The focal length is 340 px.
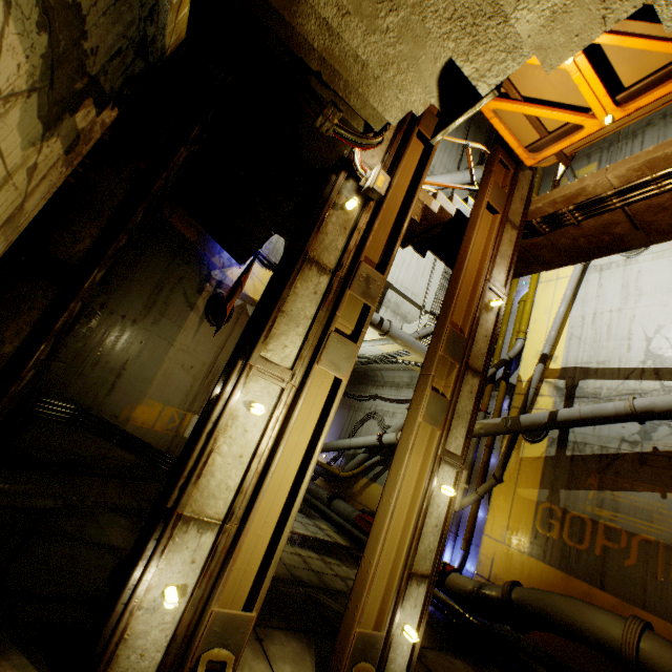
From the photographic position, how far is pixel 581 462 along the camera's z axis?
8938 mm

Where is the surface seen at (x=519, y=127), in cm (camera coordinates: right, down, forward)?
(310, -353, 569)

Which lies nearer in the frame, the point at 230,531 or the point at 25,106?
the point at 25,106

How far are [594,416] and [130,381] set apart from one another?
34.4 feet

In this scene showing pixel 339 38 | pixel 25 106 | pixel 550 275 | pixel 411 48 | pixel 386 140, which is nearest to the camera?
pixel 411 48

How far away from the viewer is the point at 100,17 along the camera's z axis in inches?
85.8

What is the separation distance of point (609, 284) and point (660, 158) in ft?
22.3

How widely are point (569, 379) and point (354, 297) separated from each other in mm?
9115

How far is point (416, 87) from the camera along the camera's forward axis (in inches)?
86.5

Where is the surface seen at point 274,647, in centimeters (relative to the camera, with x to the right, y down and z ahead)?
(-80, 403, 435)

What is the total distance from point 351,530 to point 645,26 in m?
13.8

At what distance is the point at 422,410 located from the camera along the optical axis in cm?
466

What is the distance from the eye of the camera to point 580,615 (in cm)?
665

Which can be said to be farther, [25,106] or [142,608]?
[142,608]

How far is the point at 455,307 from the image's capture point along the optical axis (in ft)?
17.0

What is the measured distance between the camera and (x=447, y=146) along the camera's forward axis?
47.5 feet

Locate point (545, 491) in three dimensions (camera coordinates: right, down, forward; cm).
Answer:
(579, 431, 928)

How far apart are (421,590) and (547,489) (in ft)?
22.2

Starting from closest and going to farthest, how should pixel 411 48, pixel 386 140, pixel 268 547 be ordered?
pixel 411 48, pixel 268 547, pixel 386 140

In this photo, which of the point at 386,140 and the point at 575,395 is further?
the point at 575,395

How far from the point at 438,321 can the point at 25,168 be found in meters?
4.84

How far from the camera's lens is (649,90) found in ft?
14.6

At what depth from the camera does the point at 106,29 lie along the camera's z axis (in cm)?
231
